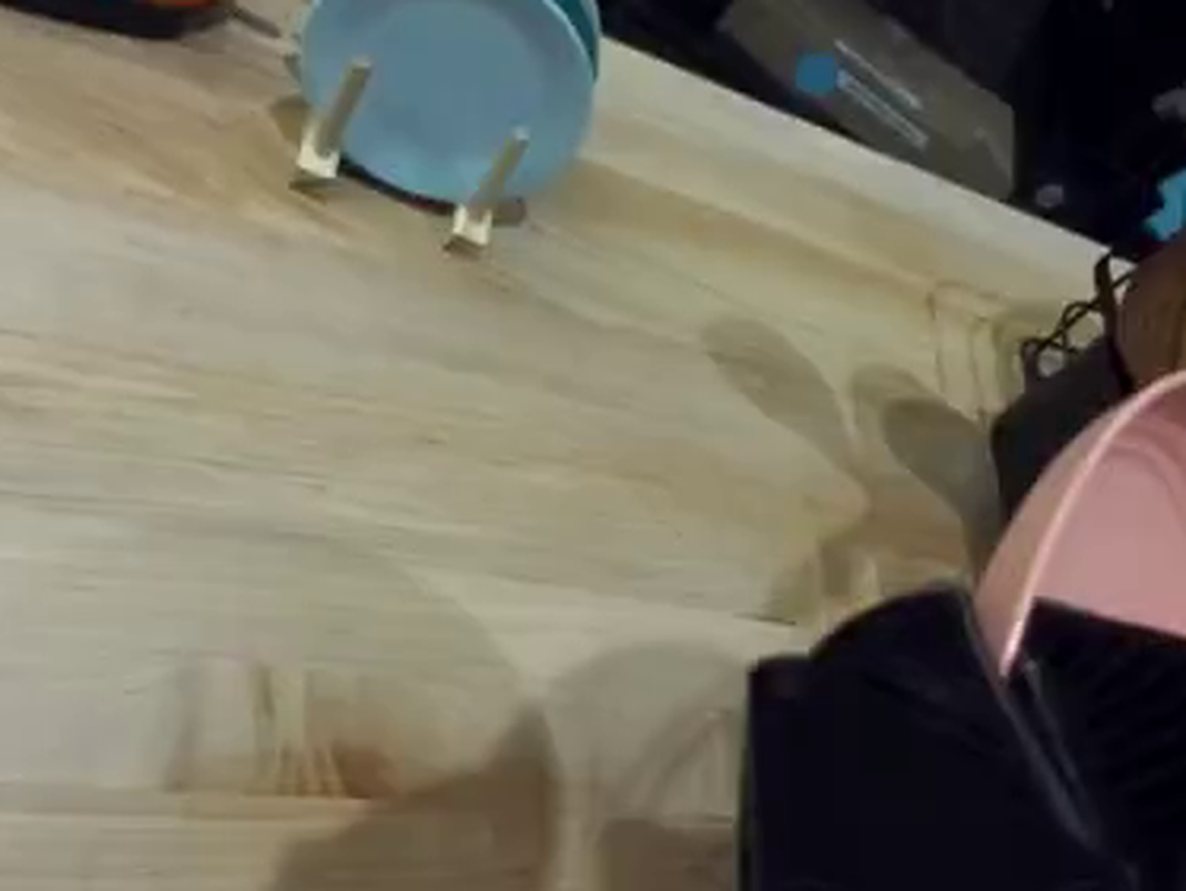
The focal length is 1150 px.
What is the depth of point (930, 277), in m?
0.69
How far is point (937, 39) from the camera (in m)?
2.37
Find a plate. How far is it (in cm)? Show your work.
Position in the image: (461, 33)
Edge pixels: (302, 74), (591, 74)
Span in the image = 591 - 302 = 289 px
Physical span: about 11.4 cm
Distance = focal length * physical span / span in the image = 1150 * 11.4 / 289 = 45.4 cm
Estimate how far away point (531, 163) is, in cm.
49.4
